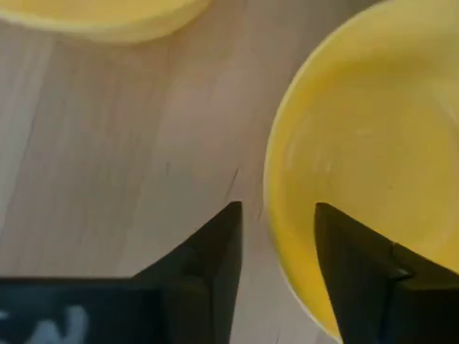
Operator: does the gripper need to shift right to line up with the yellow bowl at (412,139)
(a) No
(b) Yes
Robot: b
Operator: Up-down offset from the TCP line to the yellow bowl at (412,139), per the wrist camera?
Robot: 2.0 centimetres up
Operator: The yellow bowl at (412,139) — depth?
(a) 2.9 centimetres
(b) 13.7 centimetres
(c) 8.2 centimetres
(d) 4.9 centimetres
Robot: b
